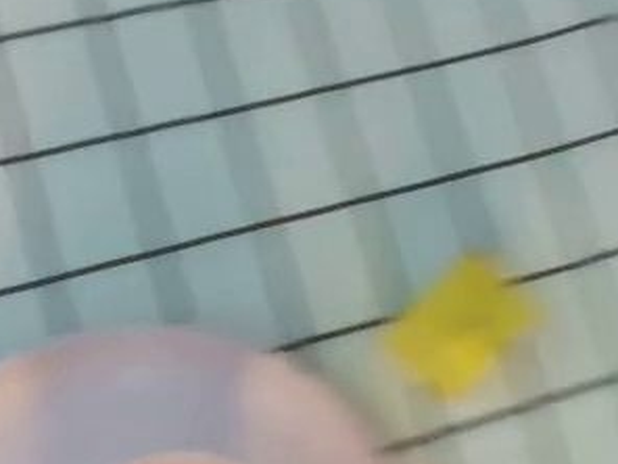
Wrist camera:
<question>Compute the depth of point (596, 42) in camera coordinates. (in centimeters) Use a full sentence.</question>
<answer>From where the picture was taken, point (596, 42) is about 55.6 cm away.</answer>
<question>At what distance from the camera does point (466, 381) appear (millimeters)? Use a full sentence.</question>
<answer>The depth of point (466, 381) is 492 mm.</answer>
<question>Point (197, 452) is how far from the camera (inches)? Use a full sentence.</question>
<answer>In camera coordinates, point (197, 452) has a depth of 18.1 in.</answer>
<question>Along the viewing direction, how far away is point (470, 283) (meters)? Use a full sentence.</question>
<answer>Along the camera's viewing axis, point (470, 283) is 0.500 m out.</answer>
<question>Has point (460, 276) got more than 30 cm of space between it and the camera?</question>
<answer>Yes.</answer>
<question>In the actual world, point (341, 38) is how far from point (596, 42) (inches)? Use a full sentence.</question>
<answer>distance from point (341, 38) to point (596, 42) is roughly 4.5 in</answer>
